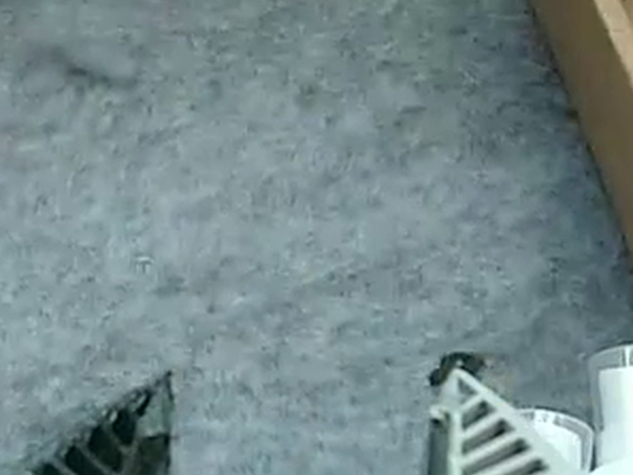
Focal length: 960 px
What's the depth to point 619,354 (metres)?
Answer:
0.203 m.
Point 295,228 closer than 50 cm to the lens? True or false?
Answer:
True.
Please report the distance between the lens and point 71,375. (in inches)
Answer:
8.8 in.
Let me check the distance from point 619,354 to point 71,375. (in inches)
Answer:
4.8 in.
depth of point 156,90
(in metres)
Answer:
0.266 m.
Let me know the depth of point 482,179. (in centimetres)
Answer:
24.3 cm.
